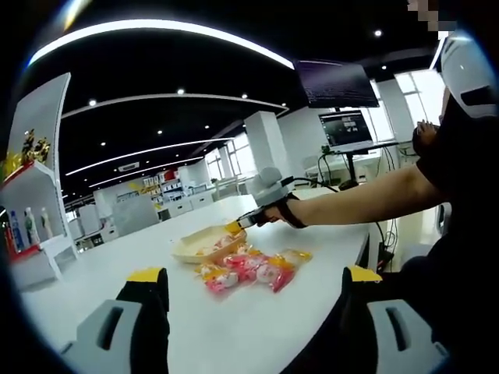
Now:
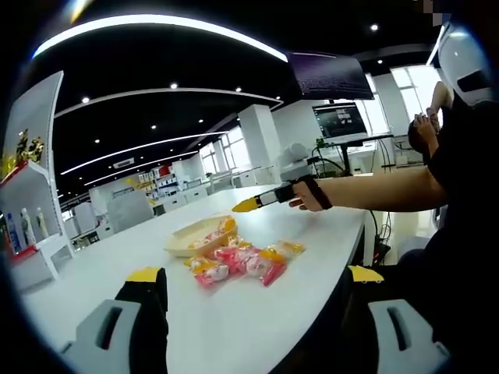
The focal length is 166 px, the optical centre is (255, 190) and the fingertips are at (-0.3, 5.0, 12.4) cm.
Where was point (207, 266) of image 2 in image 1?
[218, 273]
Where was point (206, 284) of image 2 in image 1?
[216, 291]
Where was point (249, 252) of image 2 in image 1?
[259, 259]
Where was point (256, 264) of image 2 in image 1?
[266, 271]
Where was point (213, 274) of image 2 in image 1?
[223, 281]
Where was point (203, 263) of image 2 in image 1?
[213, 270]
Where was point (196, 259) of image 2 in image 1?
[206, 266]
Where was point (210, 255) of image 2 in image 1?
[219, 262]
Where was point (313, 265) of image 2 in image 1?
[320, 272]
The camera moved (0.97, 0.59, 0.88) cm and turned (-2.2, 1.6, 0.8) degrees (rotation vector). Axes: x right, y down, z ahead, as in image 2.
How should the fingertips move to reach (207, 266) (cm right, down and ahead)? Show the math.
In image 1: (218, 273)
Lens distortion: too large to triangulate
Estimated depth ≈ 25.7 cm
Right of the camera ≈ -8.2 cm
Down from the camera ≈ 13.2 cm
From the fingertips = (right, down, depth) - fingertips = (-8.2, 13.2, 25.7) - (-0.3, 5.0, 12.4) = (-7.9, 8.2, 13.3) cm
Would the fingertips close on that exact spot? no
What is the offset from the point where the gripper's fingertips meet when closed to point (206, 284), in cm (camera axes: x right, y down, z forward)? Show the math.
In image 1: (216, 291)
Lens distortion: too large to triangulate
Estimated depth ≈ 21.6 cm
Right of the camera ≈ -7.5 cm
Down from the camera ≈ 14.5 cm
From the fingertips = (right, down, depth) - fingertips = (-7.5, 14.5, 21.6) - (-0.3, 5.0, 12.4) = (-7.2, 9.5, 9.2) cm
Would the fingertips close on that exact spot? no
